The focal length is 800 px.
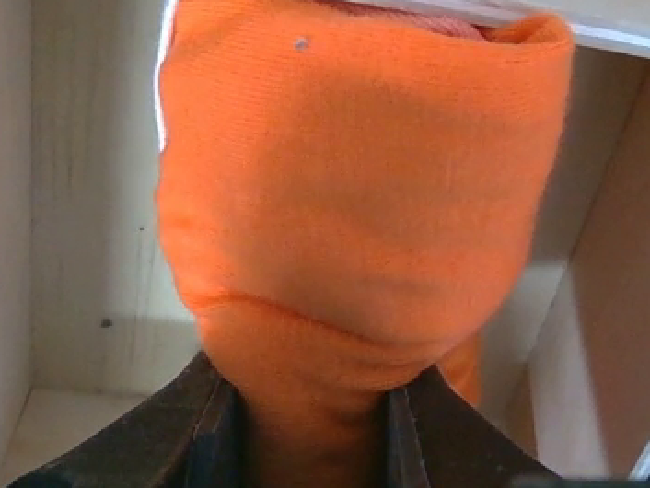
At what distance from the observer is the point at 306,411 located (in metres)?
0.097

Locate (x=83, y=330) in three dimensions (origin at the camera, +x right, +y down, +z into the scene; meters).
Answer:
(-0.050, 0.018, 0.167)

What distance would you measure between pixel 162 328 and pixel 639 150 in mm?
100

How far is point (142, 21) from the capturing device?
133 millimetres

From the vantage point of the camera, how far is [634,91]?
5.63 inches

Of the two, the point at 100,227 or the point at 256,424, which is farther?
the point at 100,227

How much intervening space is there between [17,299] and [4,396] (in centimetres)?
1.8

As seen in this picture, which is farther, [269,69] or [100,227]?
[100,227]

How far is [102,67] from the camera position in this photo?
0.137m

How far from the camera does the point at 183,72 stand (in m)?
0.096

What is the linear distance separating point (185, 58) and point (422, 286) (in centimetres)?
4.1

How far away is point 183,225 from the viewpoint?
102 millimetres

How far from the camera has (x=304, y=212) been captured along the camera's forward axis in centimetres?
9.6

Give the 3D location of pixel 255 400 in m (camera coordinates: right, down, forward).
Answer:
(-0.009, 0.019, 0.101)

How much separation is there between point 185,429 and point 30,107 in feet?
0.247

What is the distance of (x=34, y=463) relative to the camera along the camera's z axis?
0.159 m

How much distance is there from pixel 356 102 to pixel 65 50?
6.7cm

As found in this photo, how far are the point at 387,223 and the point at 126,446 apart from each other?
0.130ft

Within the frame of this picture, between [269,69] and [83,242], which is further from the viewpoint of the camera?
[83,242]

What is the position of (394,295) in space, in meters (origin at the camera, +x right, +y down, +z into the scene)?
(0.009, 0.007, 0.102)

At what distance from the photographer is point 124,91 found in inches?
5.47
